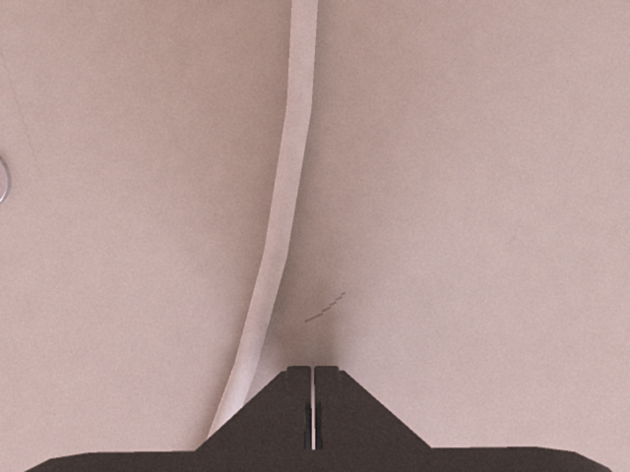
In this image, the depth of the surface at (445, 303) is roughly 0.130 metres.
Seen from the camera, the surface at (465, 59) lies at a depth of 0.118 metres.
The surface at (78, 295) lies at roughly 0.129 metres from the camera.
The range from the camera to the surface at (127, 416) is 0.136 metres.
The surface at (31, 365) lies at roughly 0.133 metres from the camera.
